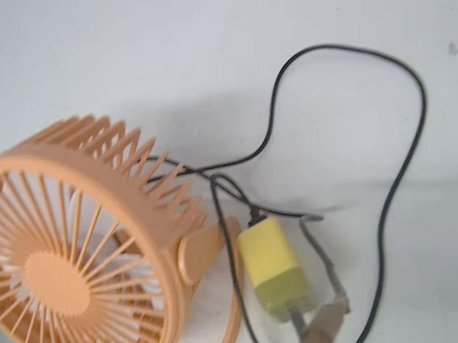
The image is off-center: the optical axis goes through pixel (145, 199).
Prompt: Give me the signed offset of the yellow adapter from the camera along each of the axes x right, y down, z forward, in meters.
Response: (0.052, 0.028, 0.225)

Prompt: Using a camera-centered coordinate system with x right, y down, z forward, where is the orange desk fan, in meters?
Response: (-0.047, 0.026, 0.208)

